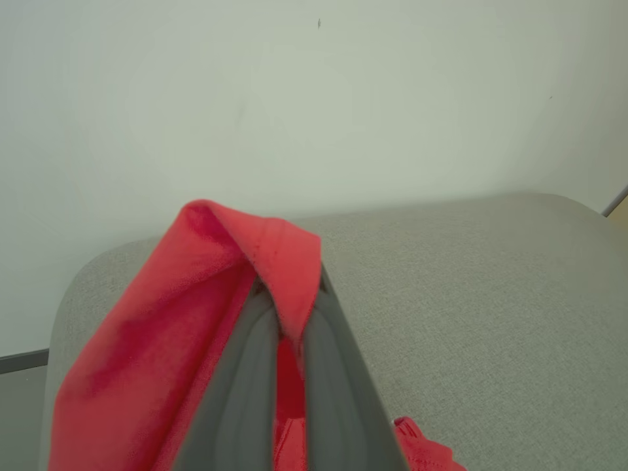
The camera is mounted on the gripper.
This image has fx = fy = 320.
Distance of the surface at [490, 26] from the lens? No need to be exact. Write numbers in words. Thirty-seven centimetres.
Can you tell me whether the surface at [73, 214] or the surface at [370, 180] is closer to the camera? The surface at [73, 214].
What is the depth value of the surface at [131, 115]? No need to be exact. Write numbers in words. Thirty-one centimetres.
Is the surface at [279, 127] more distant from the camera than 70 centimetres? No.
